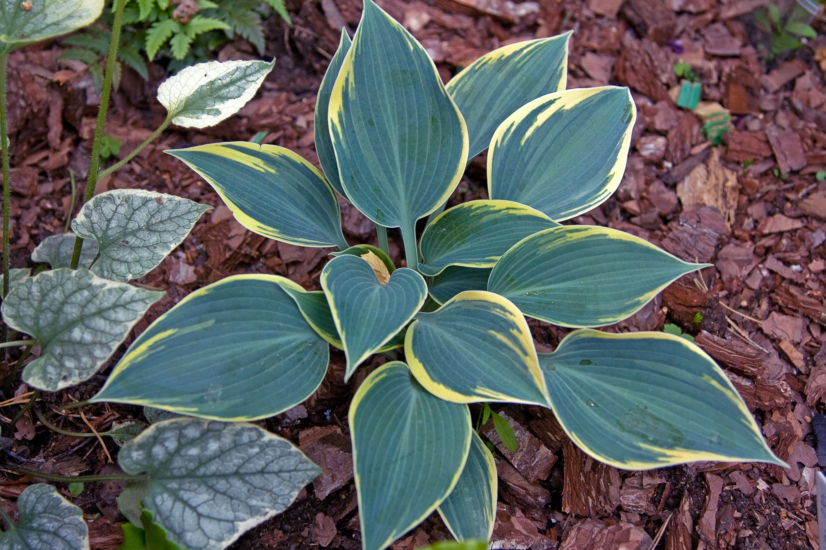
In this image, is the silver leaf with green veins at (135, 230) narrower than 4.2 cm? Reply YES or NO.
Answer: NO.
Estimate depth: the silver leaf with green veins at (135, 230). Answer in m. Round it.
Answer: 0.39
